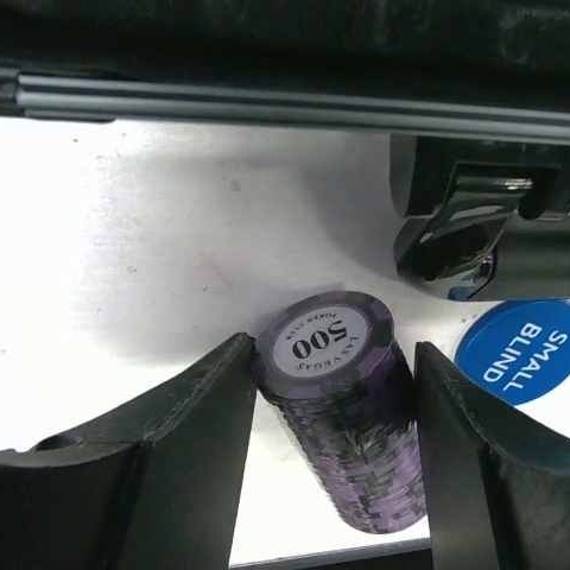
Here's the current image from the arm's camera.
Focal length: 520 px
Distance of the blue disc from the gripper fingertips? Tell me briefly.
Measured at the fingertips, my distance to the blue disc is 0.069 m.
